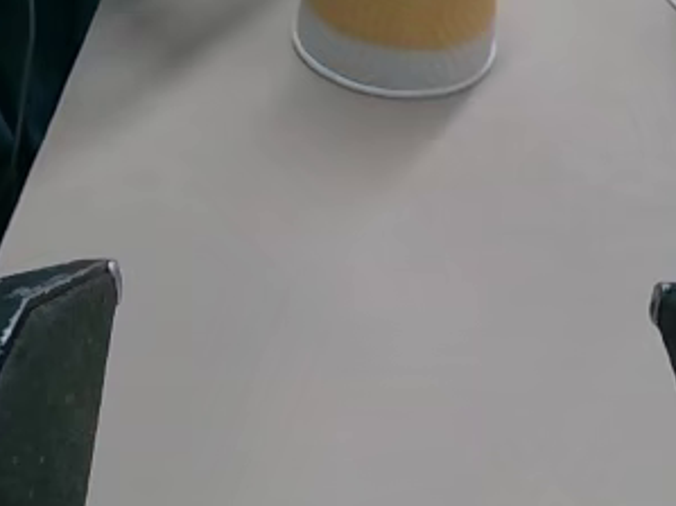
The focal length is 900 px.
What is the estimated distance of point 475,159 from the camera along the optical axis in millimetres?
300

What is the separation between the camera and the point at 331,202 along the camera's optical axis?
28.1 centimetres

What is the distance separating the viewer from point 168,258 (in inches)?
10.23

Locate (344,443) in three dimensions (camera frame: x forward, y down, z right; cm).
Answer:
(22.2, 4.7, 0.2)

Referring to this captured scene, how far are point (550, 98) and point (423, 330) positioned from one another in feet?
0.398

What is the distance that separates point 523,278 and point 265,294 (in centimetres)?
7.6

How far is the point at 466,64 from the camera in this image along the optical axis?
31.8 centimetres

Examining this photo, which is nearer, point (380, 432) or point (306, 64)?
point (380, 432)

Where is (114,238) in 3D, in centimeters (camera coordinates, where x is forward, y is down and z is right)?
(26.3, -0.5, -6.6)

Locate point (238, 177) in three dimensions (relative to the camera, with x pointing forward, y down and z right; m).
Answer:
(0.285, -0.025, -0.032)

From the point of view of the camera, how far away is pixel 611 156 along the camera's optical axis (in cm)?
30.6

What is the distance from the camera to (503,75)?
13.05 inches

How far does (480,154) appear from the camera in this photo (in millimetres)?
302

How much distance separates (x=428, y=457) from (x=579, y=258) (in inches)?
3.43

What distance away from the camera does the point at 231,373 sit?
0.767 ft

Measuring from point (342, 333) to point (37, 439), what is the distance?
0.573ft

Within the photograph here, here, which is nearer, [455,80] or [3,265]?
[3,265]

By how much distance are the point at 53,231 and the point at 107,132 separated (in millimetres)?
46

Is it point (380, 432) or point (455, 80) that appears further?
point (455, 80)

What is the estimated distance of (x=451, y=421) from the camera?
0.229 metres
